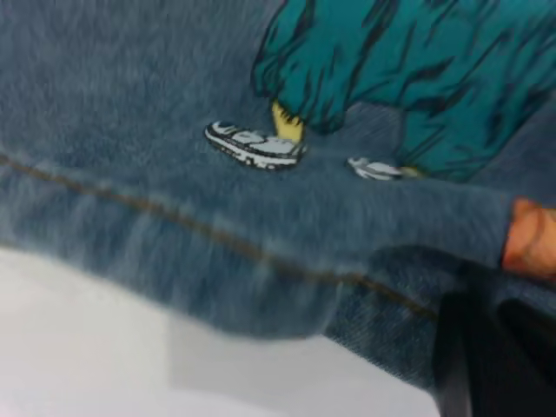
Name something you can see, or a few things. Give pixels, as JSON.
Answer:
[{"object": "hem", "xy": [261, 252]}]

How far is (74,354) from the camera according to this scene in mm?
155

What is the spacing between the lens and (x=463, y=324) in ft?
0.353

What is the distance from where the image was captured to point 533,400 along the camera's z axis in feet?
0.275

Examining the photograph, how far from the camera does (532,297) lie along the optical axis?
0.115 m

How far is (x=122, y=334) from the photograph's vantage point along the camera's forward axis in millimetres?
154

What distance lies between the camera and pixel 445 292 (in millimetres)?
122

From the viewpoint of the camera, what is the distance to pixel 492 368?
92 mm

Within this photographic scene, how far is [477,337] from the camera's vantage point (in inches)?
4.04

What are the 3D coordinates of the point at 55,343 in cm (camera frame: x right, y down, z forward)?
(-6.6, 3.7, 15.5)
